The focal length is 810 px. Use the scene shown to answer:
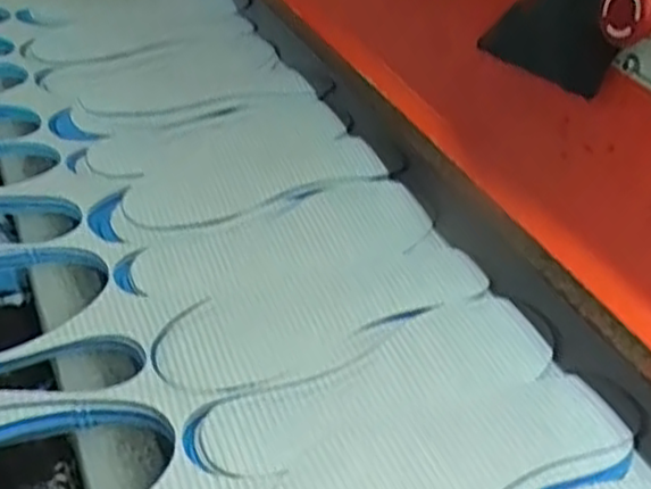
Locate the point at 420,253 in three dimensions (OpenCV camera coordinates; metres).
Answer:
(0.077, 0.007, 0.656)

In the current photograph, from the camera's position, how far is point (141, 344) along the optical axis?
21.73 inches

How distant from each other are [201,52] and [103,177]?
0.609ft

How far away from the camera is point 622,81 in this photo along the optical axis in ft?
1.665

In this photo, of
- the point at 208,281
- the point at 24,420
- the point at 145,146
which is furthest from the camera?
the point at 145,146

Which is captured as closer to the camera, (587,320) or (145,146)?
(587,320)

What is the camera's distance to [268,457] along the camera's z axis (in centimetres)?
48.1

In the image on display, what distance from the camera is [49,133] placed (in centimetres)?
72.3

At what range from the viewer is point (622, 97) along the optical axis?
510 mm

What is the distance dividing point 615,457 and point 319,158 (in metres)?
0.346

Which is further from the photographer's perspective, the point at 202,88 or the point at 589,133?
the point at 202,88

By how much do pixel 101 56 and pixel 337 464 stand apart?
0.508 meters

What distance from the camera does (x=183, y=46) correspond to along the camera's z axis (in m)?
0.804

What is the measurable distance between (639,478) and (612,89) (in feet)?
0.783

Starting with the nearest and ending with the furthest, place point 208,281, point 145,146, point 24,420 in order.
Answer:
point 24,420
point 208,281
point 145,146

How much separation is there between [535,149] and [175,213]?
0.285 m

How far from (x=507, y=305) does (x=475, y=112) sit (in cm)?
15.0

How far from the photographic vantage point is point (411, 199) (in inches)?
27.96

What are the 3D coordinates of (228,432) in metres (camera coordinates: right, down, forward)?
(-0.059, 0.115, 0.493)

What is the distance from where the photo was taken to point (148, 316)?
0.566 metres

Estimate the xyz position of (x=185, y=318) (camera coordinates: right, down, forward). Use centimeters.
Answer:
(-9.9, 5.3, 56.8)

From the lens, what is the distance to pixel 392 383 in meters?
0.541

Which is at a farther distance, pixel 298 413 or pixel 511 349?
pixel 511 349
